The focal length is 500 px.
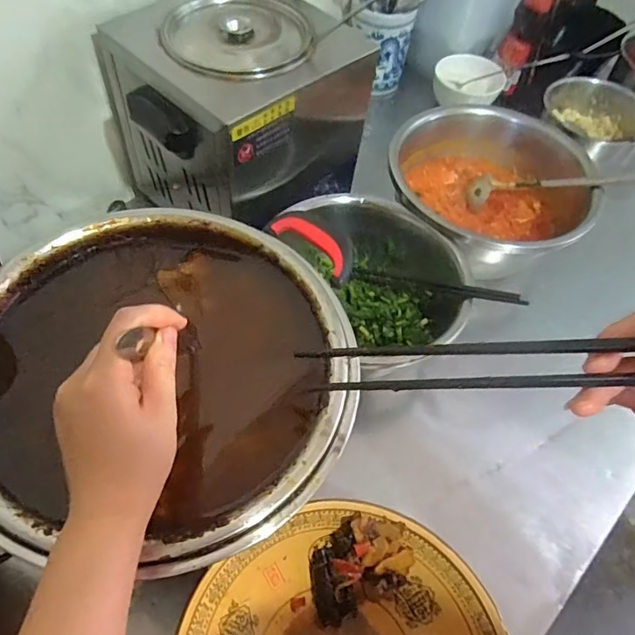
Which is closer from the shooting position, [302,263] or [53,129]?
[302,263]

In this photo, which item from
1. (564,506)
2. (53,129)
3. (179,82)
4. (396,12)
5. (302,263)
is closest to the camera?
(302,263)

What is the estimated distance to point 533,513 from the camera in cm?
49.3

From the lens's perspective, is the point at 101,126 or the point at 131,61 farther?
the point at 101,126

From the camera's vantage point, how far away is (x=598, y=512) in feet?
1.64

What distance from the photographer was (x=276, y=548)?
396mm

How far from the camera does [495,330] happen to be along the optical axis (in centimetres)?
68.8

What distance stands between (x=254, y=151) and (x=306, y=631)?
44.0cm

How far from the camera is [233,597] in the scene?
0.37 meters

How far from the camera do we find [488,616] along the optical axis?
1.203 ft

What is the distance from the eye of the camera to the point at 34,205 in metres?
0.60

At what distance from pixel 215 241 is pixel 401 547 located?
294 millimetres

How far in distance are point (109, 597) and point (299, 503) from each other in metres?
0.12

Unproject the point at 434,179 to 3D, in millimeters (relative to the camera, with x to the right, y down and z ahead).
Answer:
(154, -182, 709)

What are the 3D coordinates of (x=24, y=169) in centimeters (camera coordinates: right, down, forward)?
(-33.5, -16.6, 56.4)

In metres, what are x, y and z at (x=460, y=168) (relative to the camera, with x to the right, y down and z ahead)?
(0.192, -0.200, 0.723)

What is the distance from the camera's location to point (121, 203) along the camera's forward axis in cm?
68.8

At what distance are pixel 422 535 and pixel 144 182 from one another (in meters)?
0.54

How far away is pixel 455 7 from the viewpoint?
0.81 metres

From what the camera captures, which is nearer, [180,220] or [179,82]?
[180,220]

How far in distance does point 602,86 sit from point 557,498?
0.61 m

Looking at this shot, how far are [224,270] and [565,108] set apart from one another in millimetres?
665

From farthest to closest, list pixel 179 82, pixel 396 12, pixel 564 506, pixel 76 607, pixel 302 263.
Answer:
pixel 396 12 > pixel 179 82 > pixel 564 506 > pixel 302 263 > pixel 76 607
